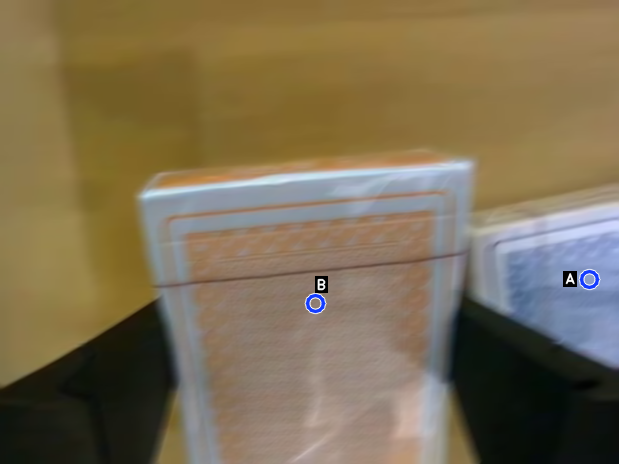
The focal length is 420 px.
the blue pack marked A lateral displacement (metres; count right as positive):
0.08
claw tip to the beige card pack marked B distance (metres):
0.02
